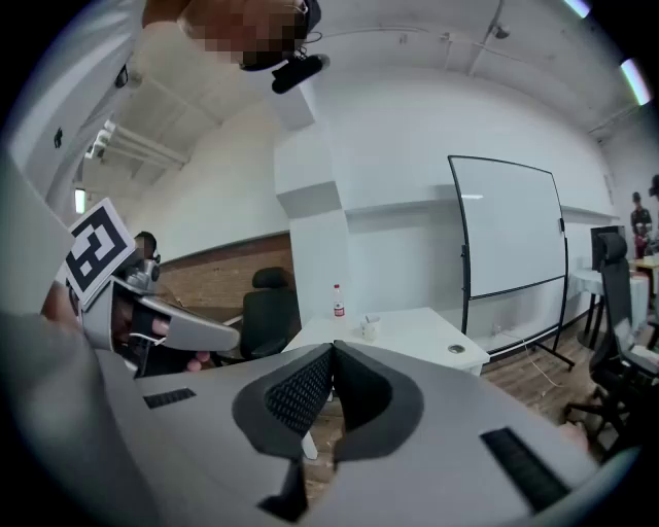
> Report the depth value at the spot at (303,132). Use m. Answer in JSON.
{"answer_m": 0.88}
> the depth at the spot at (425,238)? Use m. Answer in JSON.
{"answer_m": 1.07}
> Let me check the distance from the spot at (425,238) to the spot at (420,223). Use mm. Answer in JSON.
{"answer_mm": 117}
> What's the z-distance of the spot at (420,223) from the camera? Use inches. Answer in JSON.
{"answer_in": 42}
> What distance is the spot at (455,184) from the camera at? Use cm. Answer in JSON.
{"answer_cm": 74}
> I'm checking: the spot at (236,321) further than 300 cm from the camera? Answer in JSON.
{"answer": false}
